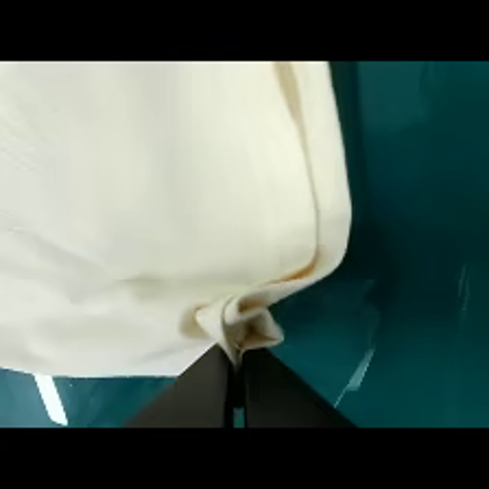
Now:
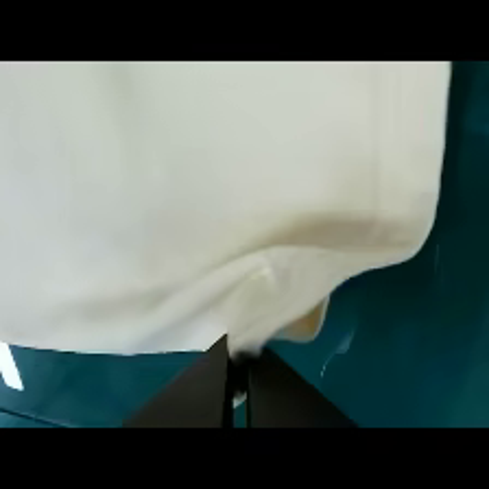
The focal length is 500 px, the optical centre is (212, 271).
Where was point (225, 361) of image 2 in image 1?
on the gripper
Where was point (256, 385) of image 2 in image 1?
on the gripper
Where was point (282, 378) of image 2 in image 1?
on the gripper
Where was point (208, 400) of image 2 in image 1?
on the gripper
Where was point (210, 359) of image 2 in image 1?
on the gripper
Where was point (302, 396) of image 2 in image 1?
on the gripper
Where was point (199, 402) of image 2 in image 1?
on the gripper
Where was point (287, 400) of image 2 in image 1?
on the gripper
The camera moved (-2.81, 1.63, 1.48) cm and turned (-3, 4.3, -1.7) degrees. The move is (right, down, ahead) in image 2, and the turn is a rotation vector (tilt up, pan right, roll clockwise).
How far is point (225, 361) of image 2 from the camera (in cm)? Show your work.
Same point in image 1: it moves with the camera, so can't triangulate
Depth by eye ≈ 14.2 cm
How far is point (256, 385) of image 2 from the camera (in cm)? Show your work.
Same point in image 1: it moves with the camera, so can't triangulate
Depth by eye ≈ 12.6 cm
